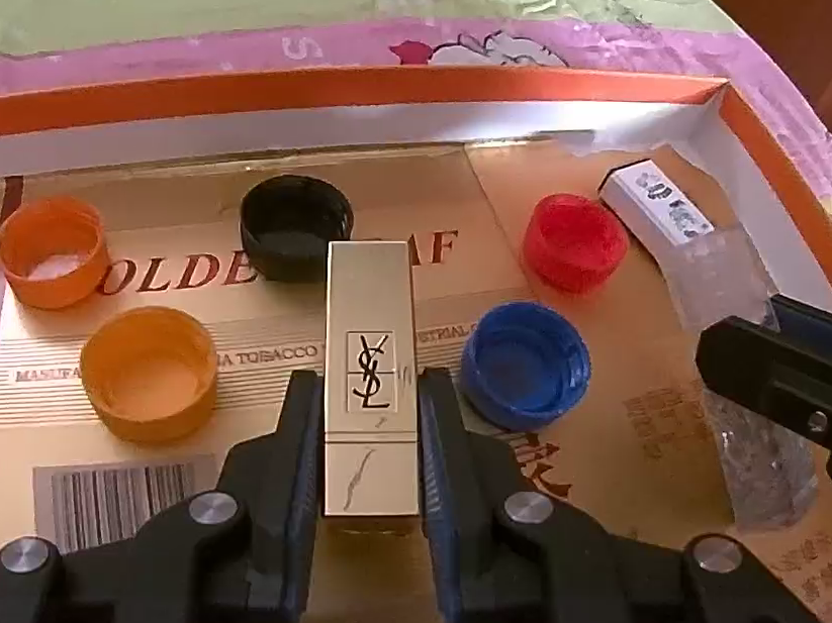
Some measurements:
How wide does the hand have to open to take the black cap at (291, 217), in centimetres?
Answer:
Approximately 3.0 centimetres.
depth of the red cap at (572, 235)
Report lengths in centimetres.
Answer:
Approximately 17.7 centimetres.
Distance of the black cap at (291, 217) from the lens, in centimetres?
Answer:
Approximately 17.0 centimetres.
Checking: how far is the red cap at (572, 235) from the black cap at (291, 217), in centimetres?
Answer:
Approximately 8.2 centimetres.
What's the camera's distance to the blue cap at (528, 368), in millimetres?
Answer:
Approximately 145 millimetres.
